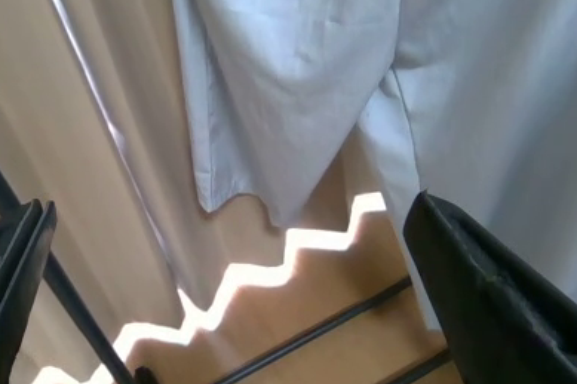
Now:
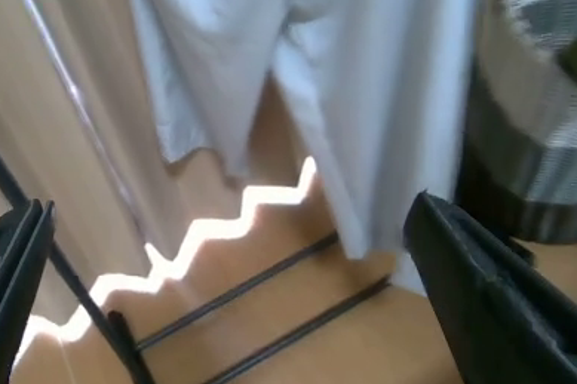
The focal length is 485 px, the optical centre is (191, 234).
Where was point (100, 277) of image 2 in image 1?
[125, 327]
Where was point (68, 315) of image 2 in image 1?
[91, 370]
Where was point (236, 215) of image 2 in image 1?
[278, 262]
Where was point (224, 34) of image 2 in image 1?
[310, 82]
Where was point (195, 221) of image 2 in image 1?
[230, 267]
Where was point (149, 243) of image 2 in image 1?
[181, 290]
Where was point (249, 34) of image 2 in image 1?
[339, 82]
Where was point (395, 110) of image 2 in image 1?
[520, 182]
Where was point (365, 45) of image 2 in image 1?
[492, 104]
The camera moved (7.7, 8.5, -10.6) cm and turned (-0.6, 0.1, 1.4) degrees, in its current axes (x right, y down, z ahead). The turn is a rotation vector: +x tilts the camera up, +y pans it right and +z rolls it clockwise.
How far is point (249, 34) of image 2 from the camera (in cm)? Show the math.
Match in image 1: (339, 82)
Lens distortion: small
With the camera's turn undone = (339, 82) rotated by (0.6, -0.1, -1.4) degrees = (335, 73)
Parallax in x = 335 - 249 = 86 px
Pixels from centre = 335 - 191 = 144 px
Depth = (focal length * move right - pixels from centre * move ahead) / parallax = (485 * 7.7 - 144 * (-10.6)) / 86 = (3734.5 - (-1526.4)) / 86 = 5260.9 / 86 = 61.2 cm
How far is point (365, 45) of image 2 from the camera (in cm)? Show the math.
Match in image 1: (492, 104)
Lens distortion: small
With the camera's turn undone = (492, 104) rotated by (0.6, -0.1, -1.4) degrees = (488, 91)
Parallax in x = 488 - 365 = 123 px
Pixels from centre = 488 - 191 = 297 px
Depth = (focal length * move right - pixels from centre * move ahead) / parallax = (485 * 7.7 - 297 * (-10.6)) / 123 = (3734.5 - (-3148.2)) / 123 = 6882.7 / 123 = 56.0 cm
